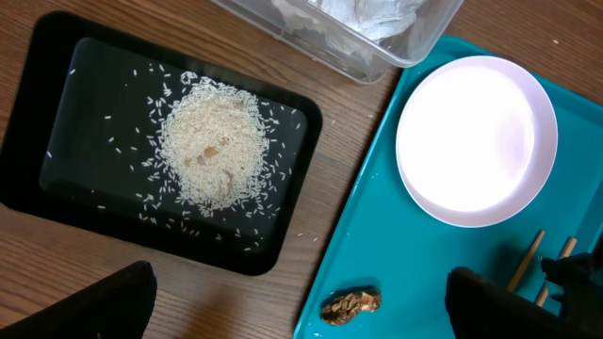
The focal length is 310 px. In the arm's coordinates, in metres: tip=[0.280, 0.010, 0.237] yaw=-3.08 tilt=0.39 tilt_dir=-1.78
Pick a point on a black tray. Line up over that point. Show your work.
Black tray: pixel (57, 186)
Going straight down, the gripper lands at: (277, 182)
Error right in the image ~ -0.229 m
Error up in the image ~ -0.004 m
Image right, in the arm's axes = (cos(yaw), sin(yaw)) = (cos(-3.08), sin(-3.08)) = (-0.998, -0.062)
Image up, in the arm's axes = (-sin(yaw), cos(yaw)) = (0.062, -0.998)
Move = error right * image right + error up * image up = -0.229 * (-0.998, -0.062) + (-0.004) * (0.062, -0.998) = (0.228, 0.018) m
Goal = tip + move = (0.280, 0.010) + (0.228, 0.018) = (0.508, 0.028) m
Length of the move = sqrt(0.228**2 + 0.018**2) = 0.229 m
Lined up before the move (within 0.02 m)? 0.229 >= 0.02, so no
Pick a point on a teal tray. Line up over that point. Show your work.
Teal tray: pixel (394, 250)
Going straight down, the gripper lands at: (277, 182)
Error right in the image ~ 0.135 m
Error up in the image ~ -0.081 m
Image right, in the arm's axes = (cos(yaw), sin(yaw)) = (cos(-3.08), sin(-3.08)) = (-0.998, -0.062)
Image up, in the arm's axes = (-sin(yaw), cos(yaw)) = (0.062, -0.998)
Move = error right * image right + error up * image up = 0.135 * (-0.998, -0.062) + (-0.081) * (0.062, -0.998) = (-0.140, 0.072) m
Goal = tip + move = (0.280, 0.010) + (-0.140, 0.072) = (0.140, 0.082) m
Length of the move = sqrt((-0.140)**2 + 0.072**2) = 0.157 m
Lined up before the move (within 0.02 m)? 0.157 >= 0.02, so no
